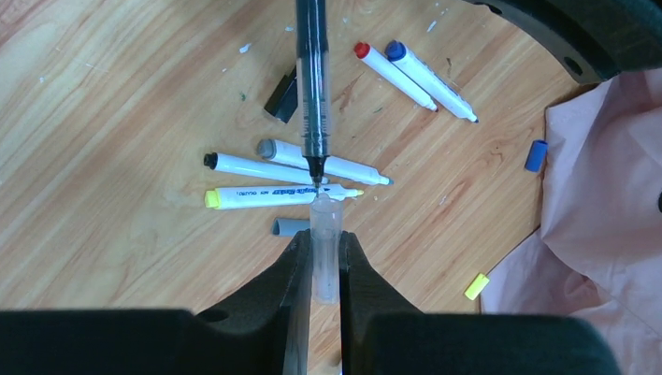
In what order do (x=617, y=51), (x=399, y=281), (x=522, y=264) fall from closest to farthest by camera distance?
1. (x=617, y=51)
2. (x=399, y=281)
3. (x=522, y=264)

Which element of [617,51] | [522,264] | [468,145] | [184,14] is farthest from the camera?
[522,264]

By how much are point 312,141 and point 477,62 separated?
22.1cm

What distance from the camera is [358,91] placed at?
256 millimetres

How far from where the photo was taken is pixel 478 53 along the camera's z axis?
0.291 metres

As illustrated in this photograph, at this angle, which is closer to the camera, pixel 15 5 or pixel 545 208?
pixel 15 5

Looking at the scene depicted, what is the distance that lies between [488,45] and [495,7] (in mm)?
188

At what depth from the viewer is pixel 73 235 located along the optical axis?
214 mm

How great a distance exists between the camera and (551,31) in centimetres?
11.3

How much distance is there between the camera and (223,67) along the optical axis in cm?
21.0

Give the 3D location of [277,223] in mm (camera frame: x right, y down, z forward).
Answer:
(-35, 24, 268)

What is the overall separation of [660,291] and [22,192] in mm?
461

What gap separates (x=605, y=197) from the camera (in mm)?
396

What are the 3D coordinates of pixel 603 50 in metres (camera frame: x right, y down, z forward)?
(0.074, -0.037, 0.106)

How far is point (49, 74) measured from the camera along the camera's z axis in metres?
0.176

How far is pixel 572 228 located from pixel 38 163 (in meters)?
0.459

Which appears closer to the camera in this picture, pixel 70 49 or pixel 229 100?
pixel 70 49

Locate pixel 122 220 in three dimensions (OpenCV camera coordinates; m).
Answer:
(-0.114, 0.018, 0.222)

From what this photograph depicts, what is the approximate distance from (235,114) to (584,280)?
0.429 m

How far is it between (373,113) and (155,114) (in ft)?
0.443

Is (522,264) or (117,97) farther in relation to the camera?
(522,264)

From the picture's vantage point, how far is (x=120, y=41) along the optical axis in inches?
7.20

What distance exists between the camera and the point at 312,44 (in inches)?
4.59
